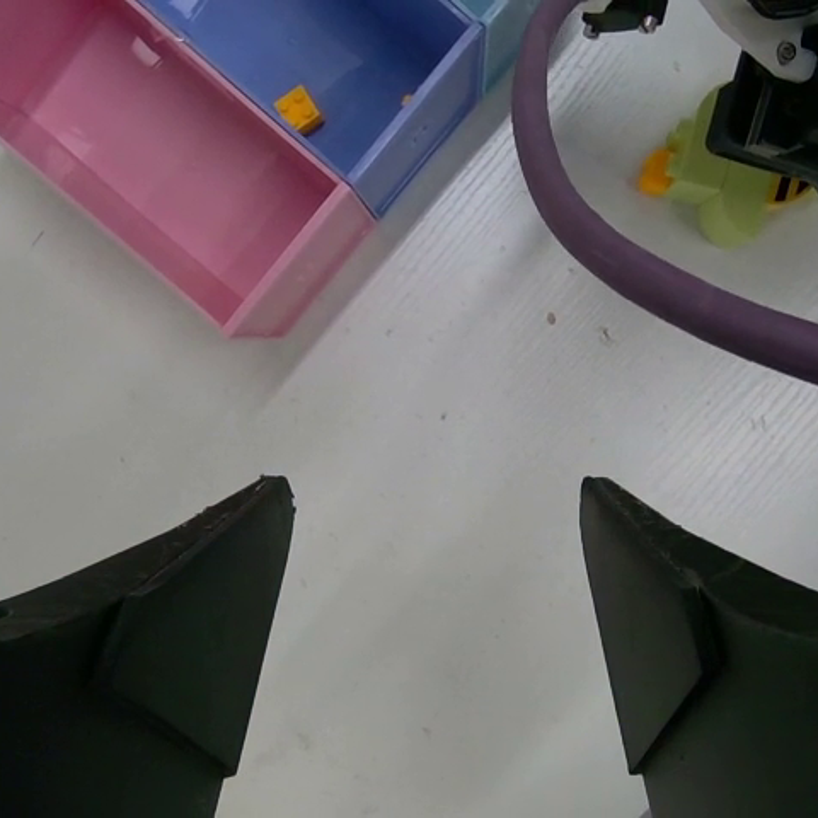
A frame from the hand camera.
**Question:** Would you be wrong to say the pink bin at (108,106) is in neither the centre nor the right of the picture?
**Answer:** no

**Question:** Would rotating the camera to the left push the pink bin at (108,106) further from the centre of view?
**Answer:** no

